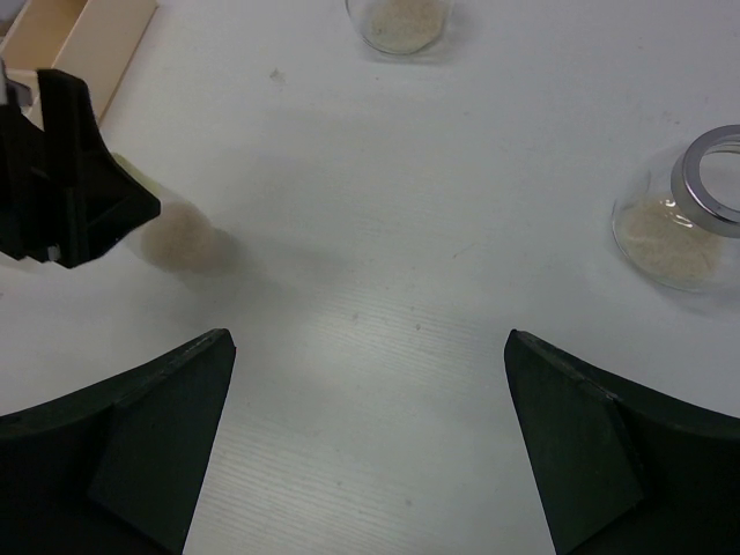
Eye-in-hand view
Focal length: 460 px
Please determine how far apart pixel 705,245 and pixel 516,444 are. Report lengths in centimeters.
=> about 18.3 centimeters
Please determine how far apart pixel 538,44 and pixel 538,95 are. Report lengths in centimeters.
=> about 6.0 centimeters
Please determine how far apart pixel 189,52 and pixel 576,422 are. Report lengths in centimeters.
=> about 55.2 centimeters
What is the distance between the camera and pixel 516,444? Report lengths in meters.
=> about 0.331 meters
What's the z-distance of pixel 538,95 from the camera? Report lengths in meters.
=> about 0.418 meters
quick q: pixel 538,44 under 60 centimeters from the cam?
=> yep
